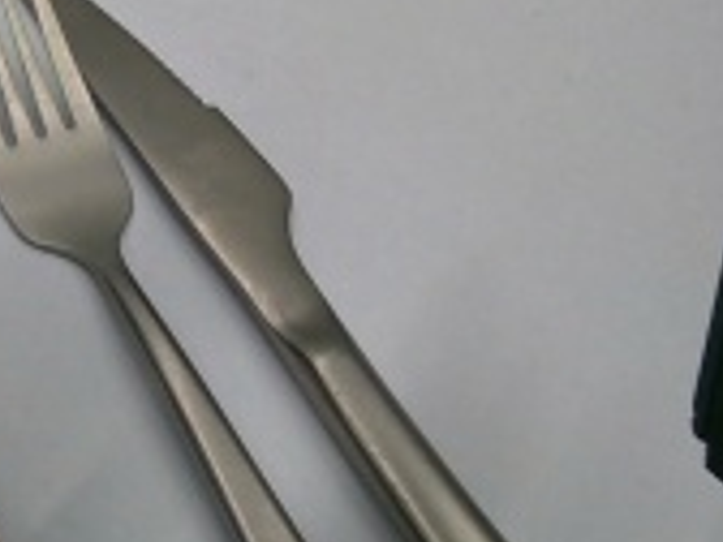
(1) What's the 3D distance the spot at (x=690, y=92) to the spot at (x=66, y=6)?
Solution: 13.8 centimetres
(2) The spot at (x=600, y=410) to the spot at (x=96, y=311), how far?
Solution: 8.5 centimetres
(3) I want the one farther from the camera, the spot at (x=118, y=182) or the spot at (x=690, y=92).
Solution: The spot at (x=690, y=92)
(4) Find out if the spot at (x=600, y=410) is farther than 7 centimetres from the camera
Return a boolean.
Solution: True
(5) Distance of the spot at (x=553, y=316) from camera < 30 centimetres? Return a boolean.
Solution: True
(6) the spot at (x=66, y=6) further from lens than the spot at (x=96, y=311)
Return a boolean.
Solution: True
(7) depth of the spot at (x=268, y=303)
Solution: 16.0 centimetres
